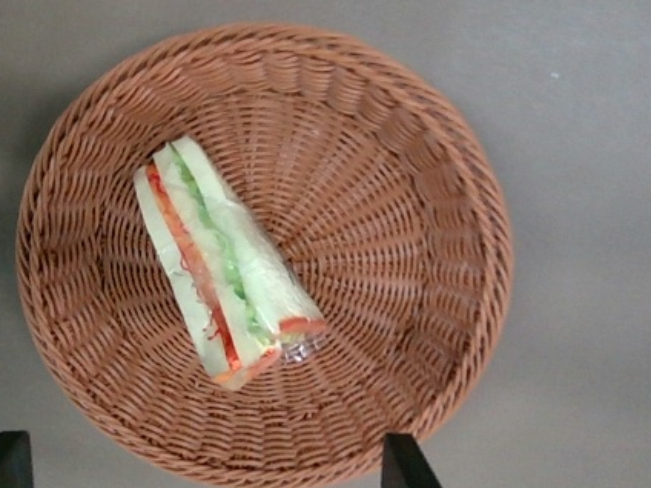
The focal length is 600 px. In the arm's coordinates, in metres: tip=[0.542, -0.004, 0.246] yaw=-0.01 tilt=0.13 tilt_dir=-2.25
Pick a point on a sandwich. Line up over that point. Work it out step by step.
Sandwich: at (220, 267)
Spot straight below the gripper: (251, 283)
Error right in the picture ≈ -0.017 m
Error up in the picture ≈ 0.005 m
Picture right, in the arm's axes = (cos(yaw), sin(yaw)) = (cos(-0.01), sin(-0.01)) = (1.000, -0.010)
Picture up, in the arm's axes = (-sin(yaw), cos(yaw)) = (0.010, 1.000)
Move = error right · picture right + error up · picture up = -0.017 · (1.000, -0.010) + 0.005 · (0.010, 1.000) = (-0.017, 0.005) m
New position = tip + move = (0.542, -0.004) + (-0.017, 0.005) = (0.525, 0.001) m
Length of the move = √((-0.017)² + 0.005²) = 0.018 m
Lined up to begin with (within 0.02 m)? 0.018 < 0.02, so yes
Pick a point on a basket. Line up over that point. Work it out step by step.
Basket: at (406, 180)
Spot straight below the gripper: (251, 283)
Error right in the picture ≈ 0.089 m
Error up in the picture ≈ 0.037 m
Picture right, in the arm's axes = (cos(yaw), sin(yaw)) = (cos(-0.01), sin(-0.01)) = (1.000, -0.010)
Picture up, in the arm's axes = (-sin(yaw), cos(yaw)) = (0.010, 1.000)
Move = error right · picture right + error up · picture up = 0.089 · (1.000, -0.010) + 0.037 · (0.010, 1.000) = (0.089, 0.036) m
New position = tip + move = (0.542, -0.004) + (0.089, 0.036) = (0.631, 0.032) m
Length of the move = √(0.089² + 0.036²) = 0.096 m
Lined up to begin with (within 0.02 m)? 0.096 ≥ 0.02, so no
